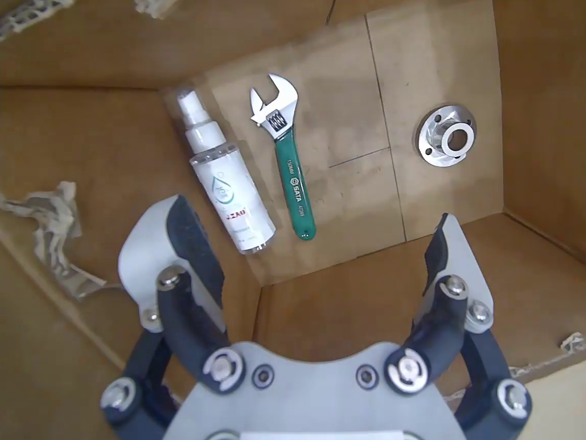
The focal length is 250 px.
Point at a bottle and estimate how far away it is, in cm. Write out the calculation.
Pixel: (218, 164)
Endpoints: (178, 91), (264, 247)
Apparent size = sqrt((264 - 178)**2 + (247 - 91)**2) = 178 px
Real size ~ 15.0 cm
Distance from the camera = focal length * real size / apparent size = 250 * 15.0 / 178 = 21.1 cm
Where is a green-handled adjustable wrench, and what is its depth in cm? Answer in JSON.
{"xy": [275, 116], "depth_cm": 21.2}
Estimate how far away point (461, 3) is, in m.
0.195
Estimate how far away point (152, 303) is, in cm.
8.2
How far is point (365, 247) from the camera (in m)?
0.277
